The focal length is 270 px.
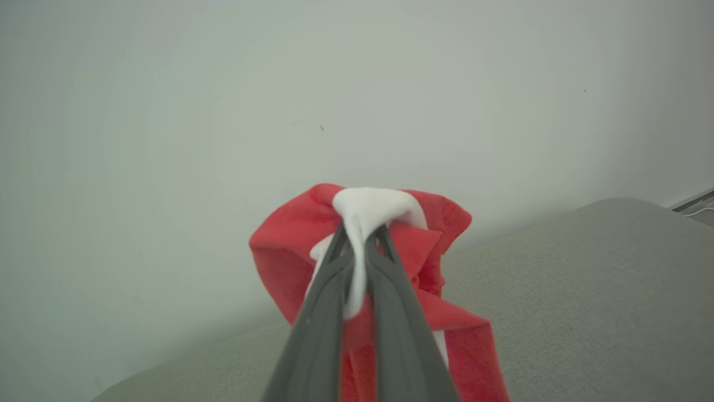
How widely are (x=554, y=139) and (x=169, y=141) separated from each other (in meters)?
0.675

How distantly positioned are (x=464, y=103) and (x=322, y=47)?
0.815 ft

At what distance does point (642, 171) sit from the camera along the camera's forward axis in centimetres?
64.4

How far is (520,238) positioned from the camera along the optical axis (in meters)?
0.458

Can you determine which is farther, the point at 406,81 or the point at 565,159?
the point at 565,159

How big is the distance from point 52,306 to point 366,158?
601 mm

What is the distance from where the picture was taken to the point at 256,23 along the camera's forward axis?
0.349m

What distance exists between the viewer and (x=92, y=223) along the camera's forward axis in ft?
1.324

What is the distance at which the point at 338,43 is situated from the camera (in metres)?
0.380

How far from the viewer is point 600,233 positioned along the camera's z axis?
425 millimetres

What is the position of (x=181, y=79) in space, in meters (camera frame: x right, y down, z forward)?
(-0.229, -0.151, 0.355)

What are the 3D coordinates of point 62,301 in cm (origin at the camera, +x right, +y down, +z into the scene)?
(-50.6, 18.5, 44.6)

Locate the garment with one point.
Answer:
(279,250)

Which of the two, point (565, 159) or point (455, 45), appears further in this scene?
point (565, 159)

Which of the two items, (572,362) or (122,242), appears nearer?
(572,362)

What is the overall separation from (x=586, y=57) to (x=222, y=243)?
28.32 inches

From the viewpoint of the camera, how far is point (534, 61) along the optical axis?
454mm

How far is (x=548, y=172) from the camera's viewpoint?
56.9 cm
